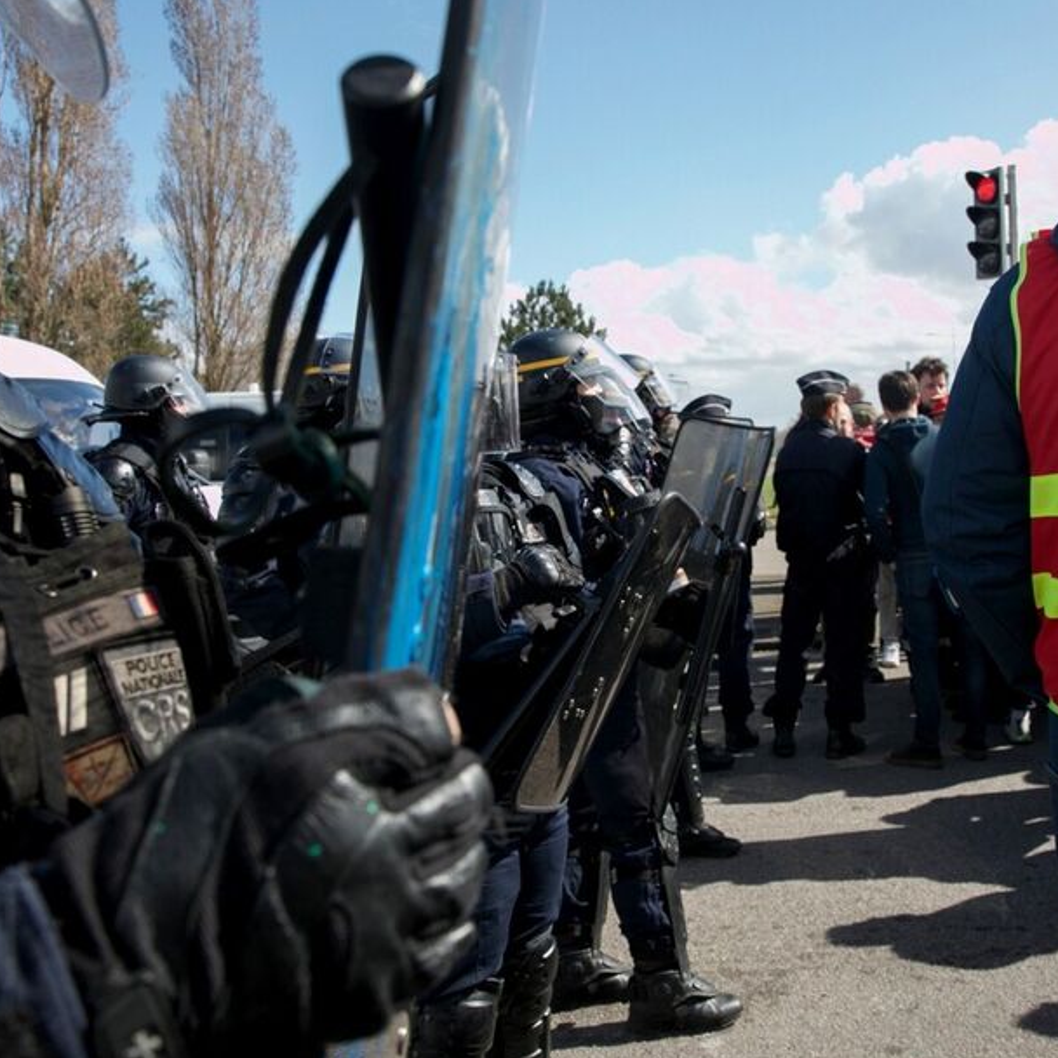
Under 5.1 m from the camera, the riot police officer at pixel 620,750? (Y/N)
Y.
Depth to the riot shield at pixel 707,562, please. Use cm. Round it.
347 cm.
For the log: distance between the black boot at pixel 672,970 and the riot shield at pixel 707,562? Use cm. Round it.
100 cm.
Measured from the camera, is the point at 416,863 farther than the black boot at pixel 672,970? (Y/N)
N.
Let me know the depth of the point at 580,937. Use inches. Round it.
149 in.
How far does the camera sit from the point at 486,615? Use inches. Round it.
111 in.
